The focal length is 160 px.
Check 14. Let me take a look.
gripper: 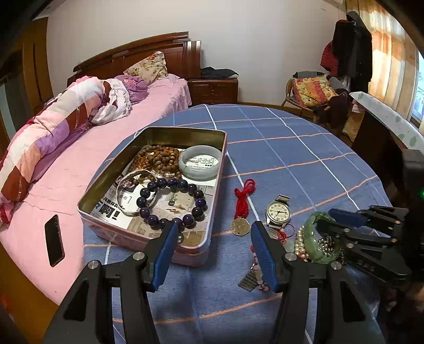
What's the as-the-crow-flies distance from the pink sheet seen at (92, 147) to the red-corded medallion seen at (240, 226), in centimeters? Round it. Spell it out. seventy-four centimetres
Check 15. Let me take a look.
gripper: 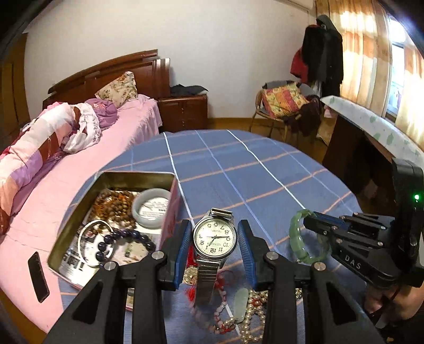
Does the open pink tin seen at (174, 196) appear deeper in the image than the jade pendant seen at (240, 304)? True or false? true
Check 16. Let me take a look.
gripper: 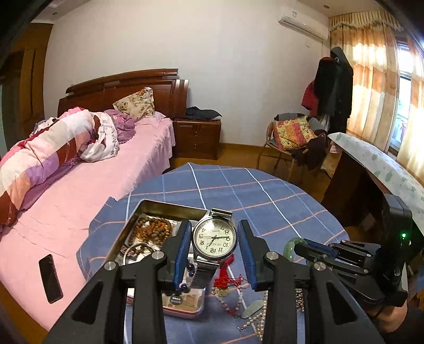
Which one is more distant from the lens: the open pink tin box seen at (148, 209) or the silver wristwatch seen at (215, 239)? the open pink tin box
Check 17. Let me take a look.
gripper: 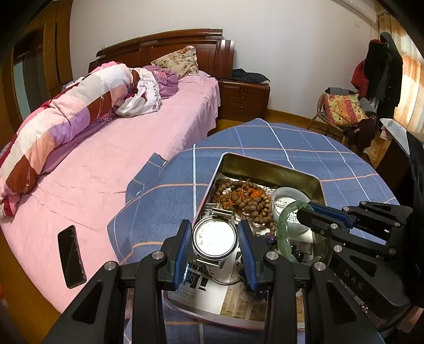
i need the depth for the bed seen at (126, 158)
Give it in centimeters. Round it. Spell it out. fifty centimetres
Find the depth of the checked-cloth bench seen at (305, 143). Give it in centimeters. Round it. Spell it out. thirty-four centimetres
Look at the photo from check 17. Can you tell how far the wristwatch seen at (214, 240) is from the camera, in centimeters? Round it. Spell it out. eleven centimetres
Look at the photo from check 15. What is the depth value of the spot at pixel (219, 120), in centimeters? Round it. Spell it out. two hundred fifteen centimetres
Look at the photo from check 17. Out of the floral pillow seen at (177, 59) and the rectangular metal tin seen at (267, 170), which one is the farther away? the floral pillow
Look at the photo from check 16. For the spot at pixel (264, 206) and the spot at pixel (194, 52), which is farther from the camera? the spot at pixel (194, 52)
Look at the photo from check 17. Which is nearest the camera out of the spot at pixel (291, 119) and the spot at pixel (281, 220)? the spot at pixel (281, 220)
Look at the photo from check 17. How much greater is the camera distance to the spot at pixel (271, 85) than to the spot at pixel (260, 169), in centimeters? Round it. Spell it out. one hundred forty-seven centimetres
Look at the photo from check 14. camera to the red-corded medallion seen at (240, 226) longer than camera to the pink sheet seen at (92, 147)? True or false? false
